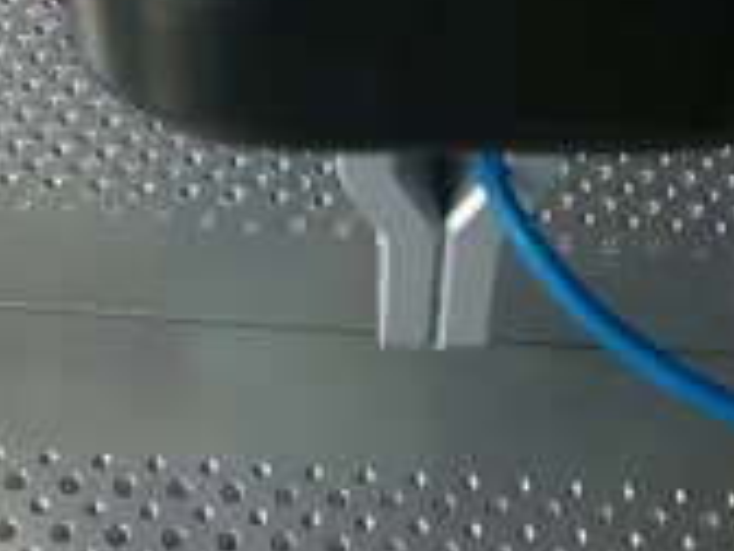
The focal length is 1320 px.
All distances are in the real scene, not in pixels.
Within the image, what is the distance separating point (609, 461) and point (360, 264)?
0.441 feet

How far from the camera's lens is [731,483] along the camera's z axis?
0.521m

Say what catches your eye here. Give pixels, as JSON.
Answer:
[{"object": "cable", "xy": [709, 395]}]

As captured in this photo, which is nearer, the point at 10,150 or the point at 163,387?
the point at 163,387

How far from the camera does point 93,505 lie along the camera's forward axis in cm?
48.8

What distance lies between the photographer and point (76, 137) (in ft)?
1.972

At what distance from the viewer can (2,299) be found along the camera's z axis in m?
0.540

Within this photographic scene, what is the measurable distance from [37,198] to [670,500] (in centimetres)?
29.3

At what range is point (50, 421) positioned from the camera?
507 millimetres

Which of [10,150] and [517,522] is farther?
[10,150]

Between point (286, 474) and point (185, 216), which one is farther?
point (185, 216)

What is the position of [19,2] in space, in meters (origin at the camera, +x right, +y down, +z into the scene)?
(-0.173, -0.136, 0.656)

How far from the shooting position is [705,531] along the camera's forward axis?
19.90 inches

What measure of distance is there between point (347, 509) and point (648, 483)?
0.387 ft

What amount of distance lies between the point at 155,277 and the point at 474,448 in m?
0.151

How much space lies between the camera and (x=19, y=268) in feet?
1.808

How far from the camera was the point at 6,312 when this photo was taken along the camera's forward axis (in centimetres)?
53.7

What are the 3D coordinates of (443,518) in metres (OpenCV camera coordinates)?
(0.028, 0.090, 0.498)
